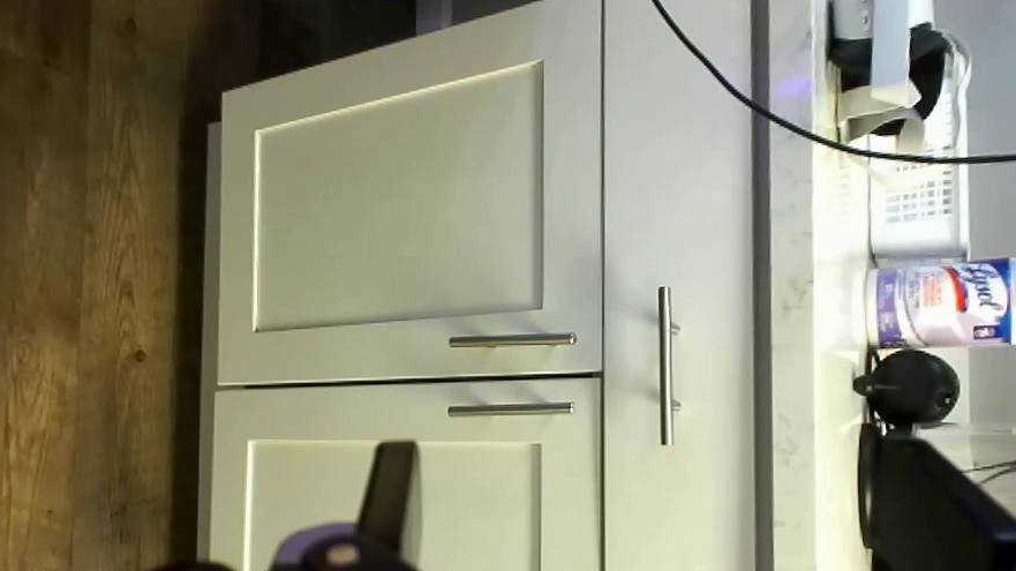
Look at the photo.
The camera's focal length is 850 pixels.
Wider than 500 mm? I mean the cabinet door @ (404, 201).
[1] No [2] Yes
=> 1
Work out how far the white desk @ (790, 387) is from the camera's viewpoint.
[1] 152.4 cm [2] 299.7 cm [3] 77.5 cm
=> 3
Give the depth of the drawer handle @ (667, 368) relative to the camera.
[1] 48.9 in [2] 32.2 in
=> 2
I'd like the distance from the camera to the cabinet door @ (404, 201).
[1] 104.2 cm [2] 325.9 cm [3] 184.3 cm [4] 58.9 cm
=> 1
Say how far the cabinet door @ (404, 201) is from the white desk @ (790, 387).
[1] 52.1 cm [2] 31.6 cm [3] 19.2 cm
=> 1
